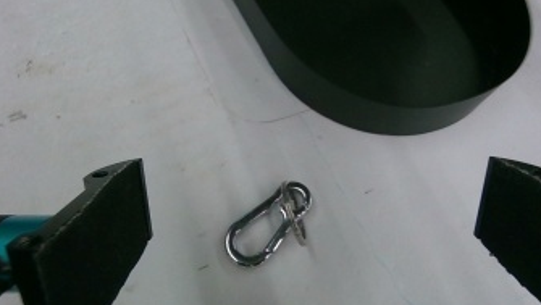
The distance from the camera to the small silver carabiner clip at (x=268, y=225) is 16.9 cm.
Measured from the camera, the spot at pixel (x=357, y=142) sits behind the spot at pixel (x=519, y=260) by 11.0 cm.
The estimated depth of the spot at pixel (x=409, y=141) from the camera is 19.3 cm.
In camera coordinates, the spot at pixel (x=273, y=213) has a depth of 17.1 cm.
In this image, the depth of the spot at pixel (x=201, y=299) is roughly 15.3 cm.
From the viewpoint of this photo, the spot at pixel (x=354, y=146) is 18.9 cm away.
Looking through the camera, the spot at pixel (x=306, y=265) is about 16.2 cm away.
